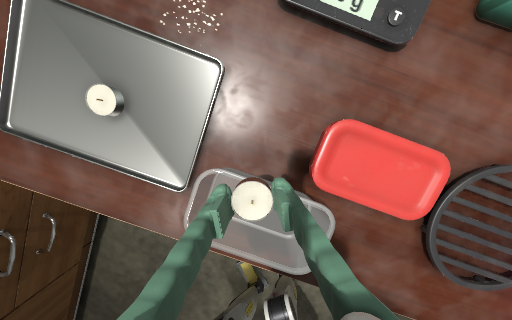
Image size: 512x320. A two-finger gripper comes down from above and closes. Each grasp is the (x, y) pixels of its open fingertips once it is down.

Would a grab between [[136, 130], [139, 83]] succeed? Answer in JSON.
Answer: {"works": false, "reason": "misses"}

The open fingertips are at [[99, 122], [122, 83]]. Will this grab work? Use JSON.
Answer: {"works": true}

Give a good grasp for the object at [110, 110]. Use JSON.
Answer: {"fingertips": [[107, 125], [110, 77]]}

